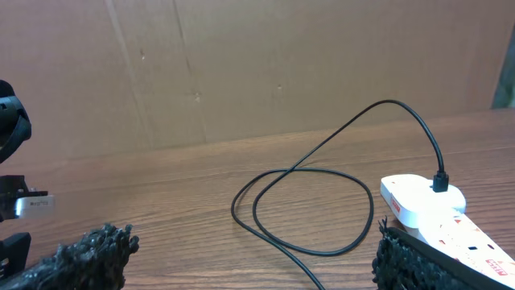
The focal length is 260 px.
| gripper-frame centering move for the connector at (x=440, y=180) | 20 cm to the right / 8 cm down |
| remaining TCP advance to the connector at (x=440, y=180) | 17 cm |
